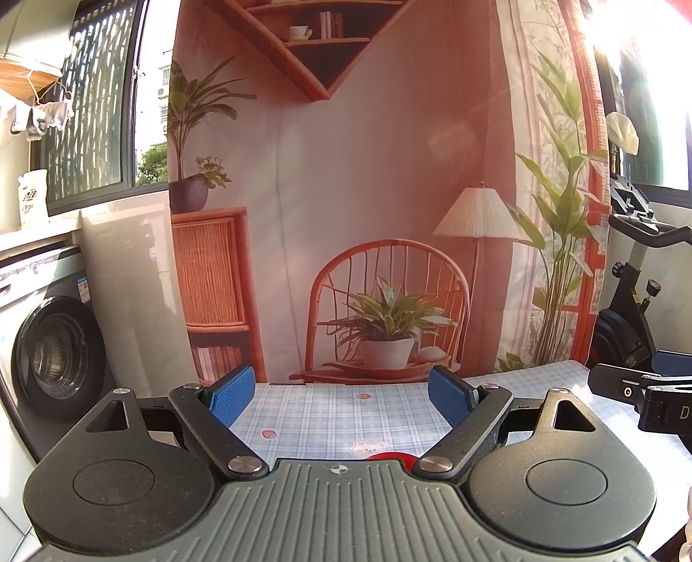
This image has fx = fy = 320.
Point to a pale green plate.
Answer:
I don't see the pale green plate anywhere in the frame.
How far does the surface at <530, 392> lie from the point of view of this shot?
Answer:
621 mm
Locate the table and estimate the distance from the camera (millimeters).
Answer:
<328, 415>, 614 mm
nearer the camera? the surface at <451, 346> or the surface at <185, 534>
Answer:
the surface at <185, 534>
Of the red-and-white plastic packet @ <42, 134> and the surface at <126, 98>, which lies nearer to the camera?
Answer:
I don't see the red-and-white plastic packet anywhere in the frame.
